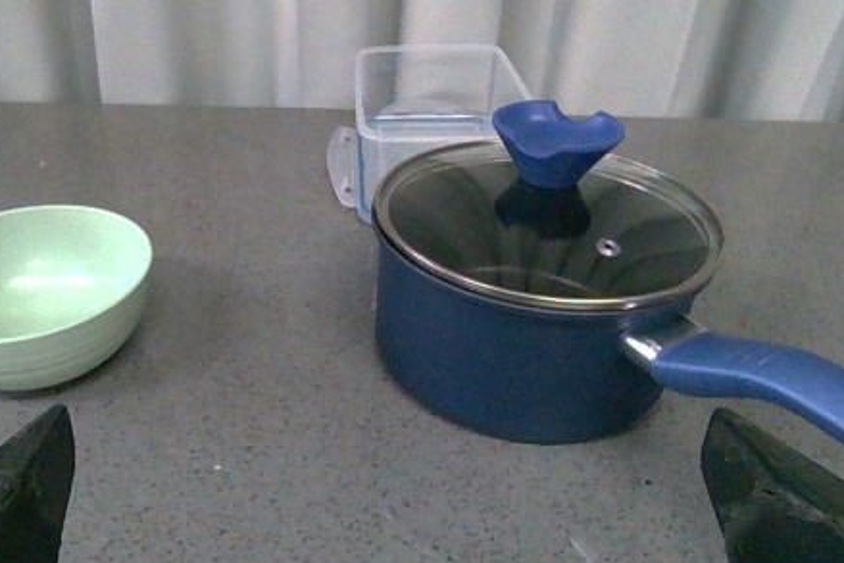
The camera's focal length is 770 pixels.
nearest to the jaws — the green bowl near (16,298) or the blue knob? Answer: blue knob
